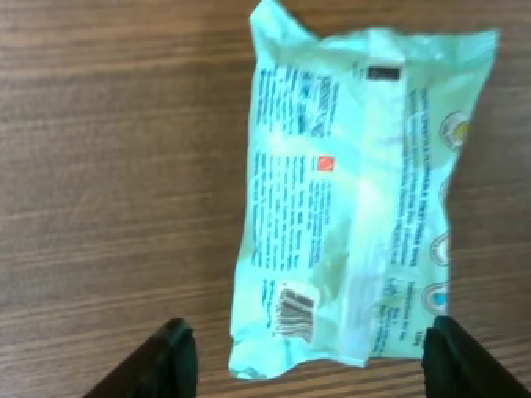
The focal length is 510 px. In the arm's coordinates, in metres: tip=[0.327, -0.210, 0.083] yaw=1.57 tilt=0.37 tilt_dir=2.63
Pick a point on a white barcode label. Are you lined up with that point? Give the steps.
White barcode label: at (297, 294)
Where the gripper would land: (275, 256)
Error right in the picture ≈ 0.006 m
Error up in the picture ≈ -0.012 m
Picture right, in the arm's axes = (cos(yaw), sin(yaw)) = (cos(1.57), sin(1.57)) = (0.001, 1.000)
Picture up, in the arm's axes = (-sin(yaw), cos(yaw)) = (-1.000, 0.001)
Move = error right × picture right + error up × picture up = 0.006 × (0.001, 1.000) + (-0.012) × (-1.000, 0.001) = (0.012, 0.006) m
Goal = tip + move = (0.327, -0.210) + (0.012, 0.006) = (0.339, -0.204) m
Distance to move = √(0.012² + 0.006²) = 0.013 m
Lined up (within 0.02 m)? 0.013 < 0.02, so yes
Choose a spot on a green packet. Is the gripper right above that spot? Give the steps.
Green packet: at (366, 93)
Where the gripper would land: (275, 256)
Error right in the picture ≈ 0.025 m
Error up in the picture ≈ 0.047 m
Picture right, in the arm's axes = (cos(yaw), sin(yaw)) = (cos(1.57), sin(1.57)) = (0.001, 1.000)
Picture up, in the arm's axes = (-sin(yaw), cos(yaw)) = (-1.000, 0.001)
Move = error right × picture right + error up × picture up = 0.025 × (0.001, 1.000) + 0.047 × (-1.000, 0.001) = (-0.047, 0.025) m
Goal = tip + move = (0.327, -0.210) + (-0.047, 0.025) = (0.280, -0.185) m
Distance to move = √((-0.047)² + 0.025²) = 0.053 m
Lined up (within 0.02 m)? 0.053 ≥ 0.02, so no
